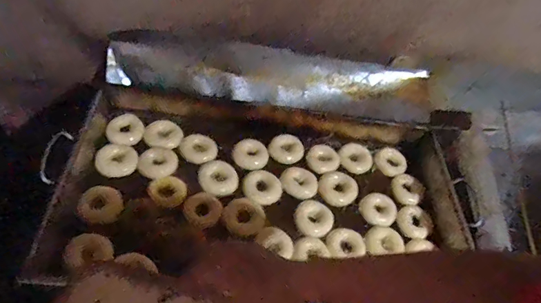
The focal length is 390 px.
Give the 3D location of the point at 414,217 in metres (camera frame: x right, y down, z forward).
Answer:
(0.348, 0.161, 0.947)

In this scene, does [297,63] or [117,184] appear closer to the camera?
[117,184]

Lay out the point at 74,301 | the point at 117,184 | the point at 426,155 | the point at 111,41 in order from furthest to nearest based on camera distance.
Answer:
the point at 426,155 → the point at 111,41 → the point at 117,184 → the point at 74,301

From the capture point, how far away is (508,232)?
2.910ft

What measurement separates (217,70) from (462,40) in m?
0.630

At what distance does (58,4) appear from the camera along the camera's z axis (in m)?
0.893

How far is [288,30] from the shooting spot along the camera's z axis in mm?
1004

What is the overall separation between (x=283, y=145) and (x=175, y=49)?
0.369 metres

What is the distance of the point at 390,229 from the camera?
900 millimetres

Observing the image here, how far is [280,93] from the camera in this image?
3.413 feet

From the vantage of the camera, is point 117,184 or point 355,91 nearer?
point 117,184

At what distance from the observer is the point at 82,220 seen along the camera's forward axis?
76.4cm

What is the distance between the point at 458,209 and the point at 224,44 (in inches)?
26.97

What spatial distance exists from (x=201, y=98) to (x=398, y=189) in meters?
0.564

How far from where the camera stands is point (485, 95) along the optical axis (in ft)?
3.452

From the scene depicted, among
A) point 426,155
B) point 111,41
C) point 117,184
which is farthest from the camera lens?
point 426,155

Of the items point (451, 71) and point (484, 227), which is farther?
point (451, 71)

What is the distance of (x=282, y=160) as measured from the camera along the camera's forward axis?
1011 mm

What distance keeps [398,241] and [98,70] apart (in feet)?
2.707

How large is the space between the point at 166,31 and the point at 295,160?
458 millimetres

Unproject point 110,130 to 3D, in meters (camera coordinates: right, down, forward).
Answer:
(-0.382, -0.050, 0.931)

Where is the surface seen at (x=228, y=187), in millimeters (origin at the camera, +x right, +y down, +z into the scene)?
(-97, 83, 898)

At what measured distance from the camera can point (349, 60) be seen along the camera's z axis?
1046 millimetres
